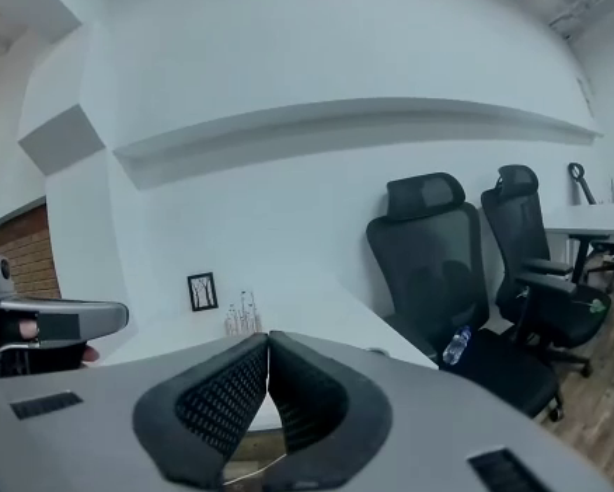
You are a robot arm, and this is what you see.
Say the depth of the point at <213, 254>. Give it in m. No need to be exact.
0.82 metres.

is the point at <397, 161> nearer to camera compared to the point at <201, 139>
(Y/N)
N.

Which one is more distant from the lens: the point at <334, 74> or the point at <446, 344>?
The point at <446, 344>.

